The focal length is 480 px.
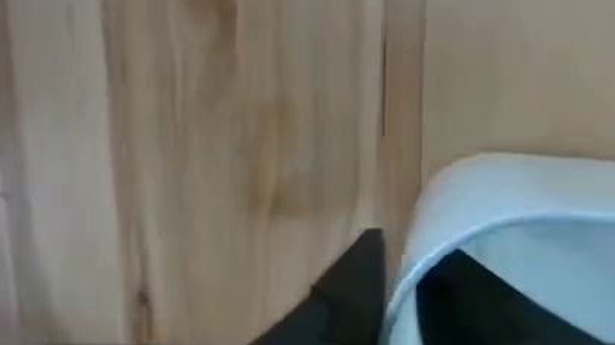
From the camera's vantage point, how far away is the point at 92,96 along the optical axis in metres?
0.176

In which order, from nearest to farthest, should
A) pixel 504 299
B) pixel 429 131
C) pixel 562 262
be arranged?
pixel 504 299
pixel 562 262
pixel 429 131

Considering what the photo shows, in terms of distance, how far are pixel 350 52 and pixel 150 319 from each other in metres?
0.127

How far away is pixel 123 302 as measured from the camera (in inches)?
7.61

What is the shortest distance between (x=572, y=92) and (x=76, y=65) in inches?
6.48

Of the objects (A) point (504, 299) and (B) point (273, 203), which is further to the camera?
(B) point (273, 203)

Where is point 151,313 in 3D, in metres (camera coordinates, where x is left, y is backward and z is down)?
(0.059, -0.192, 0.054)

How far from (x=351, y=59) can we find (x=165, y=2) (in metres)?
0.064

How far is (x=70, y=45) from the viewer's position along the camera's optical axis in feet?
0.566

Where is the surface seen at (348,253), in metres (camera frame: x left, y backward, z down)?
(-0.008, -0.090, 0.015)

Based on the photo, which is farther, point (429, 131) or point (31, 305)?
point (31, 305)

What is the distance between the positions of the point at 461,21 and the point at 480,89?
2.2cm

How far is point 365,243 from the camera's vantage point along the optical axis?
3.66 inches

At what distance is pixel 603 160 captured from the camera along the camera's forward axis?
0.140m

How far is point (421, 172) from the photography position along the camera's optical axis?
0.155 meters

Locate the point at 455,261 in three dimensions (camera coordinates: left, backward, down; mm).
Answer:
(-26, -83, 16)

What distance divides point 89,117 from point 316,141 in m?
0.081

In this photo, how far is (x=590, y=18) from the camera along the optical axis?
132mm

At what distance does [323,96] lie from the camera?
0.161 meters

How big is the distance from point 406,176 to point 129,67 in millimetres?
101

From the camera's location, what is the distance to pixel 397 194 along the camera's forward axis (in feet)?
0.525

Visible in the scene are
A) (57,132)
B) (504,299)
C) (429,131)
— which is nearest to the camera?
(504,299)

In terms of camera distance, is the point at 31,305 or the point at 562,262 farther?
the point at 31,305
